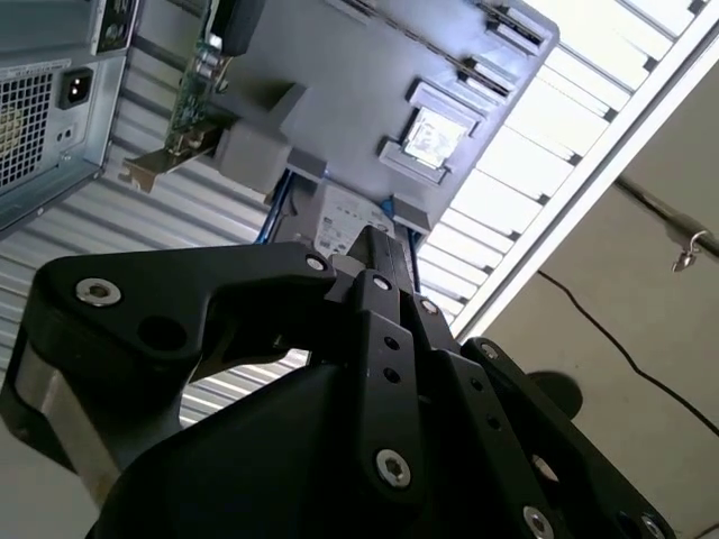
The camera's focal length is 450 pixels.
Prompt: distance camera pixel (65, 85)
Round it.
Response: 11 in.

Prompt: distance camera pixel (297, 284)
Round it.
Response: 4 in.

Prompt: distance camera pixel (101, 36)
Round it.
Response: 11 in.

Prompt: distance camera pixel (53, 410)
Round it.
Response: 3 in.

Prompt: distance camera pixel (28, 161)
Round it.
Response: 11 in.

Prompt: distance camera pixel (695, 358)
Round it.
Response: 61 in.

Prompt: How far off is pixel (435, 256) from whoever took this picture? Round it.
Response: 16 in.

